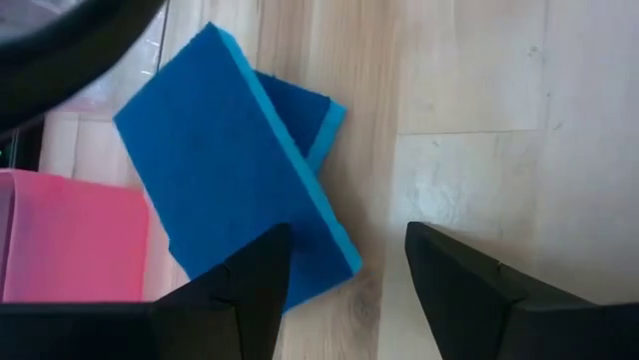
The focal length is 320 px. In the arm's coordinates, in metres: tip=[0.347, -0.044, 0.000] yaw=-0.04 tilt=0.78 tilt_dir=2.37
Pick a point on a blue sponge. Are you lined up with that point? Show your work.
Blue sponge: at (230, 180)
Where the gripper would land if lowered vertically: (351, 239)
Error right in the picture ~ -0.040 m
Error up in the picture ~ 0.021 m
Picture right, in the arm's axes = (cos(yaw), sin(yaw)) = (cos(-0.04), sin(-0.04)) = (0.999, -0.040)
Picture up, in the arm's axes = (-sin(yaw), cos(yaw)) = (0.040, 0.999)
Move = error right * picture right + error up * picture up = -0.040 * (0.999, -0.040) + 0.021 * (0.040, 0.999) = (-0.039, 0.023) m
New position = tip + move = (0.347, -0.044) + (-0.039, 0.023) = (0.308, -0.021) m
Length of the move = sqrt((-0.039)**2 + 0.023**2) = 0.045 m
Lined up (within 0.02 m)? 0.045 >= 0.02, so no
